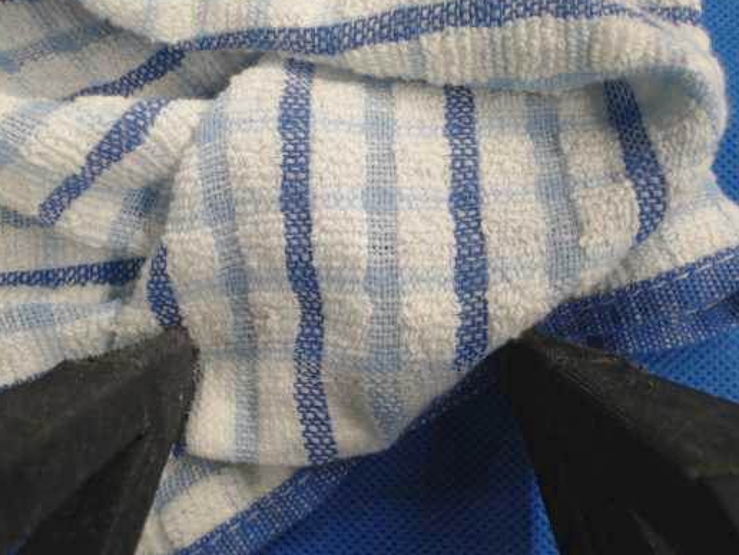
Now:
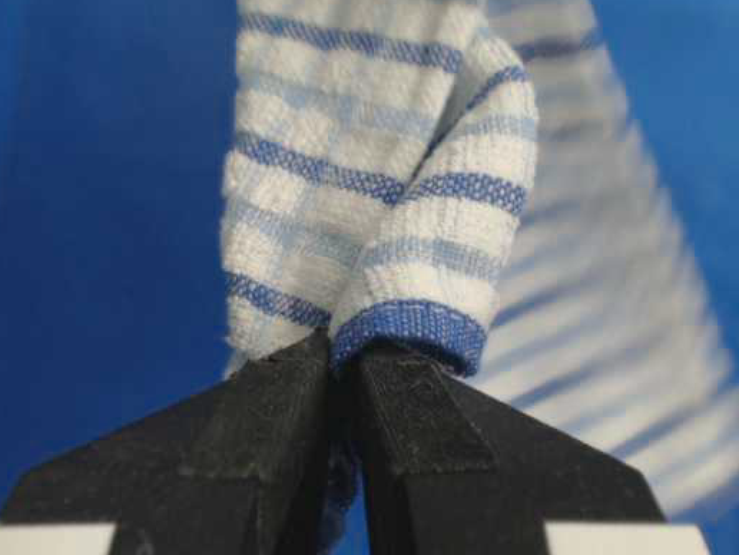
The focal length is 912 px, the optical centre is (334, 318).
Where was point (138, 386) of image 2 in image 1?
out of view
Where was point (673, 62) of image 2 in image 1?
out of view
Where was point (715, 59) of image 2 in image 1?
out of view
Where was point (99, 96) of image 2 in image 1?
out of view
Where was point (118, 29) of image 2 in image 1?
out of view
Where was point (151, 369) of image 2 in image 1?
out of view
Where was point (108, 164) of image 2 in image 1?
out of view
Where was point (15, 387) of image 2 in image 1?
out of view
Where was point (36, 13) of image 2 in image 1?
out of view
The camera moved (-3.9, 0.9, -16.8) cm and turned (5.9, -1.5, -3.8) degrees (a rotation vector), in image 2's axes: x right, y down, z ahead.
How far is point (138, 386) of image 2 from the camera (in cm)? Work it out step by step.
In image 1: out of view, so can't triangulate
Depth ~ 31.1 cm
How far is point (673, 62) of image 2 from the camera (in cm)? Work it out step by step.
In image 1: out of view, so can't triangulate
Depth ~ 33.0 cm
